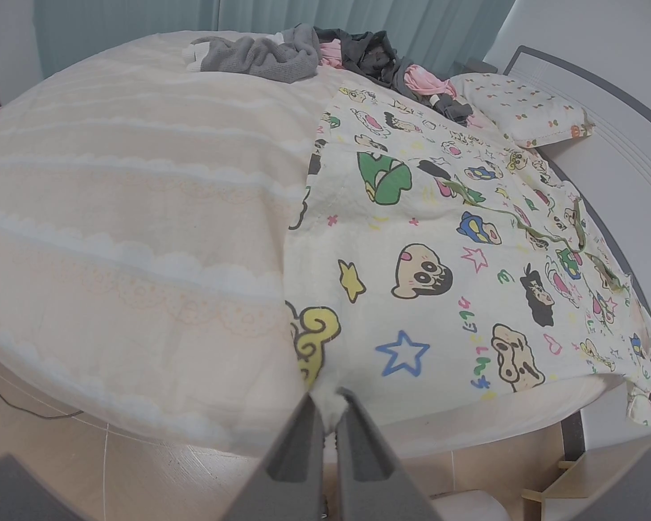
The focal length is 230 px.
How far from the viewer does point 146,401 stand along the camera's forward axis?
0.072 m

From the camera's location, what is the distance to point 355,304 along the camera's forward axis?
108mm

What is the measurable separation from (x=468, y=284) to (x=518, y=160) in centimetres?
41.3

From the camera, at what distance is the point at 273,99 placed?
25.7 cm

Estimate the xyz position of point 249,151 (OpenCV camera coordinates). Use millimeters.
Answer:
(-65, -92, 181)

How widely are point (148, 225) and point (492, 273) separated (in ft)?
0.793

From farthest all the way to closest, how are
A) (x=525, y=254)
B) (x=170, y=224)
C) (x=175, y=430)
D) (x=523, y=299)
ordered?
(x=525, y=254) > (x=523, y=299) > (x=170, y=224) > (x=175, y=430)

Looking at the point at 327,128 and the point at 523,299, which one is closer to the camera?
the point at 523,299

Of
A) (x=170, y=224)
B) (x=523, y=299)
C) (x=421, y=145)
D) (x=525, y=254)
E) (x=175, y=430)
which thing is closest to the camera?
(x=175, y=430)

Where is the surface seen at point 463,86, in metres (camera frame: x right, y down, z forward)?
(0.628, -0.806, 0.813)

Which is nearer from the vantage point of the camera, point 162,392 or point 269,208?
point 162,392

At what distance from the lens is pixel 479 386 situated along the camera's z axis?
9.6cm

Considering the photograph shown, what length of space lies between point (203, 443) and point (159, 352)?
4.4cm

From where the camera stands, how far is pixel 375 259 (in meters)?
0.128

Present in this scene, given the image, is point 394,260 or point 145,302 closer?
point 145,302

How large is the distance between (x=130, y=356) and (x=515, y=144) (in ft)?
3.286

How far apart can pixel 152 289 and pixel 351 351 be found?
0.331ft

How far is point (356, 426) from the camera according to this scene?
0.210 feet

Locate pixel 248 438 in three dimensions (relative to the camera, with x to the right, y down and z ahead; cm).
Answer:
(-3.2, 7.3, 7.7)

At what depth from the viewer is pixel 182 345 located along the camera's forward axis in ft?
0.295

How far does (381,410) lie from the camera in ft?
0.275

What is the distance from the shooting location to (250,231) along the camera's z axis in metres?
0.131

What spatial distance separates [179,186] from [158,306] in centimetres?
8.7
